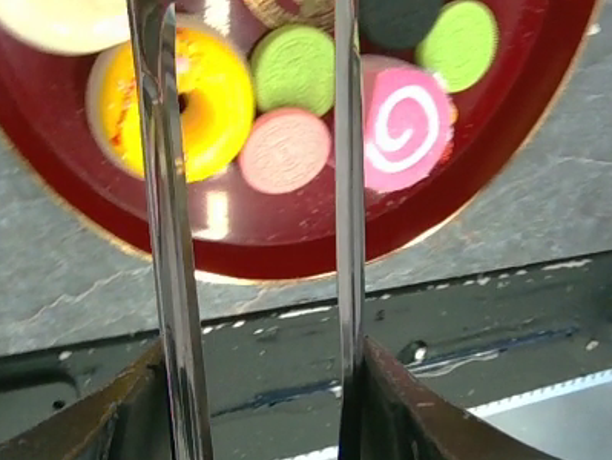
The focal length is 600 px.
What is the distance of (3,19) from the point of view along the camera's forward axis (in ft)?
0.670

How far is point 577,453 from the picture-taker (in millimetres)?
550

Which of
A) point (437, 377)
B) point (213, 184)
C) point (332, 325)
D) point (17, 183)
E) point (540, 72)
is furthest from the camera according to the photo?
point (437, 377)

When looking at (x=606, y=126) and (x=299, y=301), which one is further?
(x=606, y=126)

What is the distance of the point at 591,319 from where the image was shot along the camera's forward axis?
1.543 ft

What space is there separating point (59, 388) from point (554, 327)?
0.351 metres

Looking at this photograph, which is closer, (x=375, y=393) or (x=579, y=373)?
(x=375, y=393)

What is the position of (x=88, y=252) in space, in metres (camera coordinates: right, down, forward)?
(-0.105, 0.011, 0.283)

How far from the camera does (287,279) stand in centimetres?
30.4

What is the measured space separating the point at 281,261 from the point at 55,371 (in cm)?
13.1

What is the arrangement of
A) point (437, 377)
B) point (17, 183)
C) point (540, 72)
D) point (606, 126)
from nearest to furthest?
1. point (17, 183)
2. point (540, 72)
3. point (606, 126)
4. point (437, 377)

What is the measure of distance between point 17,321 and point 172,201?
214 mm

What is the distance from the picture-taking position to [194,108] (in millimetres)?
252

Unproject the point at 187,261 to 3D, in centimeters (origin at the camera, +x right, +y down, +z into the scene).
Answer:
(-2.2, 0.6, 11.3)

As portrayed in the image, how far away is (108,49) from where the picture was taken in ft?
0.762

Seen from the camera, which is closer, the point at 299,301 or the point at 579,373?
the point at 299,301

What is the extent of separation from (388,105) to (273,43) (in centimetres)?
5.7

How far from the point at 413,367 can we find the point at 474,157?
5.89 inches

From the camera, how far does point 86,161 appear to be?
0.262 meters

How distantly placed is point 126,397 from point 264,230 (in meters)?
0.216

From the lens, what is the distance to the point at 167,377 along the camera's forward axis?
12.3 cm

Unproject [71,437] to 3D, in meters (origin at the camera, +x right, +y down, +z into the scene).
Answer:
(-0.034, 0.030, 0.083)

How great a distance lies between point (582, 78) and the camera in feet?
1.208
